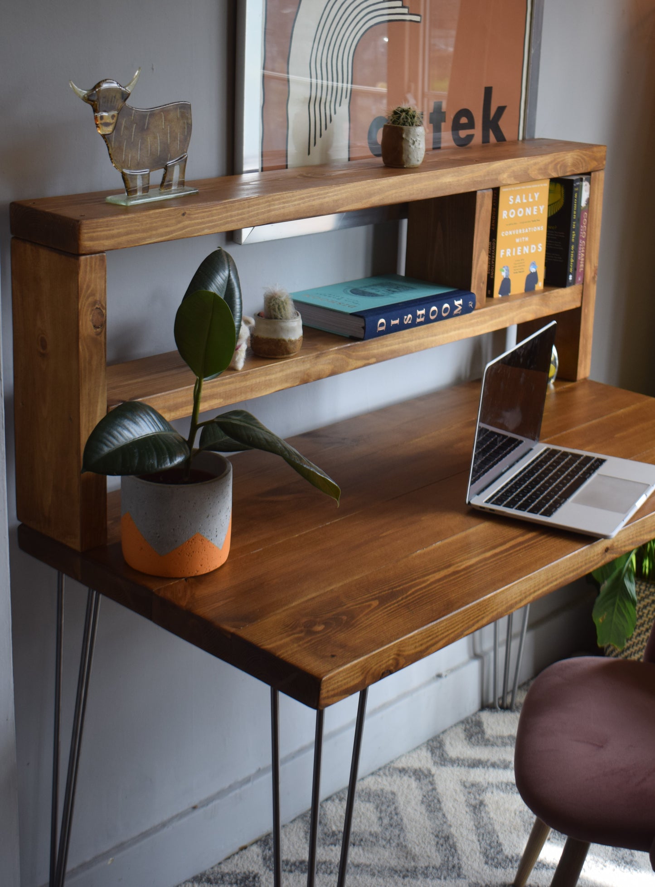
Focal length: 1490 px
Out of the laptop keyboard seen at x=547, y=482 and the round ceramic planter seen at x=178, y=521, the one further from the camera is the laptop keyboard.
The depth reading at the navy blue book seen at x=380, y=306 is 2.5 m.
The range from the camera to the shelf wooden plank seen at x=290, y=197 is 2.2 m.
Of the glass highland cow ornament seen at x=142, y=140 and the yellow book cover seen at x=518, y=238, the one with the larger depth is the yellow book cover.
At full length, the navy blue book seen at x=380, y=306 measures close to 0.3 m.
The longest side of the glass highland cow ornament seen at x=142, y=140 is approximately 0.2 m.
